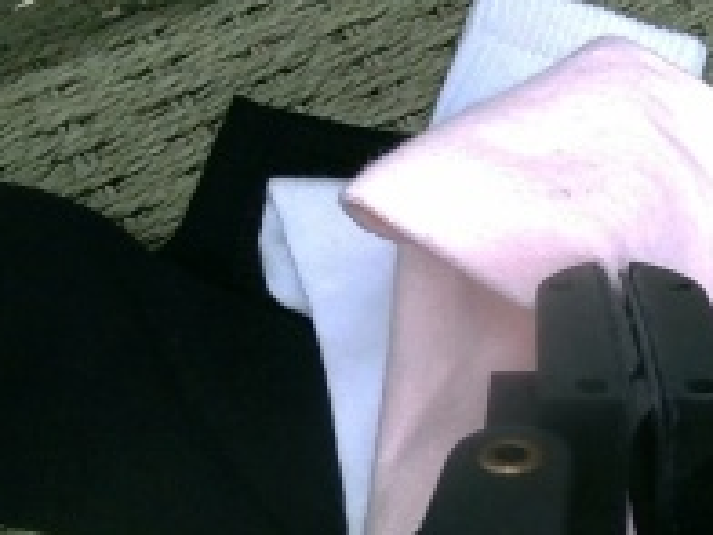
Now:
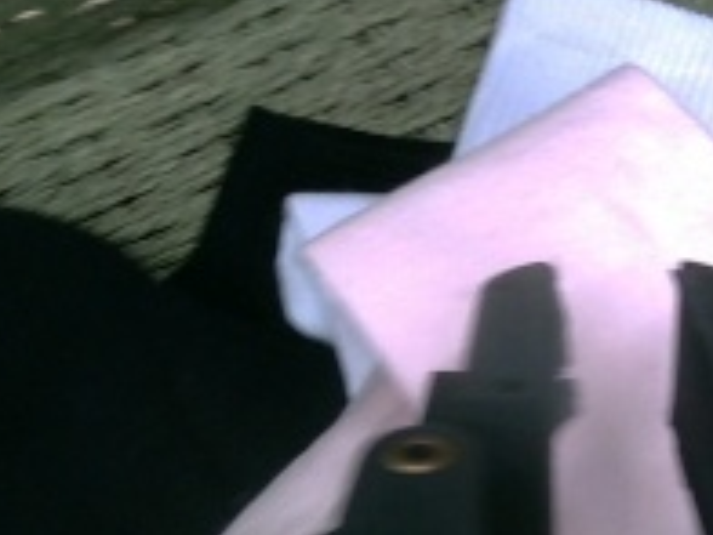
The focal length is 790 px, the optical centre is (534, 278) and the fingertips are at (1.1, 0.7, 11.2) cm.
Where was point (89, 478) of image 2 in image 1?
[80, 434]
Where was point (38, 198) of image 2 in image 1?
[31, 176]
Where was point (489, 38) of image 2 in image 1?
[456, 39]
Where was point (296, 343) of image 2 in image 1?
[276, 313]
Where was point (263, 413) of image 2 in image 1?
[245, 375]
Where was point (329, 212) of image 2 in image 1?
[304, 196]
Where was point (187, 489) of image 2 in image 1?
[173, 445]
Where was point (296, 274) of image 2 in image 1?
[275, 251]
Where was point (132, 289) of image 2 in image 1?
[126, 260]
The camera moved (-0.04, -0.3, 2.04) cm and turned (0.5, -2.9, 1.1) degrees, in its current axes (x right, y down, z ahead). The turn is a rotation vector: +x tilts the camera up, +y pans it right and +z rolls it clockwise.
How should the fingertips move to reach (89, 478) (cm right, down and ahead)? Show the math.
Match in image 1: (80, 434)
Lens distortion: small
Without the rotation = (80, 434) rotated by (-0.5, 2.9, -1.1) degrees = (134, 445)
Disparity in x = 134 - 89 = 45 px
Pixels from centre = 134 - 534 = -400 px
Depth = (focal length * move right - pixels from centre * move ahead) / disparity = (790 * (-0.04) - (-400) * 2.04) / 45 = (-31.6 - (-816)) / 45 = 784.4 / 45 = 17.4 cm
Right of the camera = (x - centre x) * depth / focal length = (89 - 534) * 17.4 / 790 = -9.8 cm
Down from the camera = (y - centre y) * depth / focal length = (478 - 278) * 17.4 / 790 = 4.4 cm
From the fingertips = (right, down, depth) - fingertips = (-9.8, 4.4, 17.4) - (1.1, 0.7, 11.2) = (-10.9, 3.7, 6.2) cm
If I closed now, would that point be between the fingertips? no
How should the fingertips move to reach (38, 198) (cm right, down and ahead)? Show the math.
Match in image 1: (31, 176)
Lens distortion: small
Without the rotation = (31, 176) rotated by (-0.5, 2.9, -1.1) degrees = (84, 195)
Disparity in x = 84 - 38 = 46 px
Pixels from centre = 84 - 534 = -450 px
Depth = (focal length * move right - pixels from centre * move ahead) / disparity = (790 * (-0.04) - (-450) * 2.04) / 46 = (-31.6 - (-918)) / 46 = 886.4 / 46 = 19.3 cm
Right of the camera ≈ -12.3 cm
Down from the camera ≈ -2.0 cm
From the fingertips = (right, down, depth) - fingertips = (-12.3, -2.0, 19.3) - (1.1, 0.7, 11.2) = (-13.4, -2.7, 8.1) cm
If I closed now, would that point be between the fingertips? no
